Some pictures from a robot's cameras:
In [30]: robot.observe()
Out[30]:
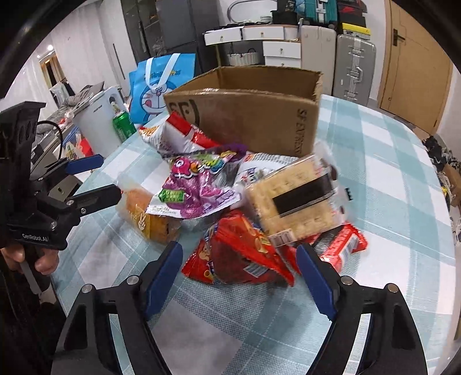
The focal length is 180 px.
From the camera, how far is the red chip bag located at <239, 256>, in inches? 4.3 in
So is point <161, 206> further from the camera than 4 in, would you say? yep
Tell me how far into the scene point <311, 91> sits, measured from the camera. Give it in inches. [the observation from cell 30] 9.6 in
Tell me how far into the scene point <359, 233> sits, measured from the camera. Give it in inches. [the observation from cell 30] 5.5 in
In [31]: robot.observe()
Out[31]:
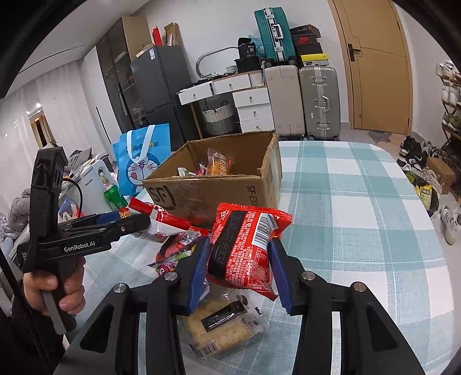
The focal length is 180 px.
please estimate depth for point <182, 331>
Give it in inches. 6.3 in
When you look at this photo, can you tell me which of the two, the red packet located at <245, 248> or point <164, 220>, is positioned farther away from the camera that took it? point <164, 220>
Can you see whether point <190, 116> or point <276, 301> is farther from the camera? point <190, 116>
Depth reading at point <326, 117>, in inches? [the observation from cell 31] 55.4 in
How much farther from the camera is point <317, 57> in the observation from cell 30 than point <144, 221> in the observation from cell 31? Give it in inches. 35.4 in
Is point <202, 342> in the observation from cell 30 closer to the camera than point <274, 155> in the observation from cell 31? yep
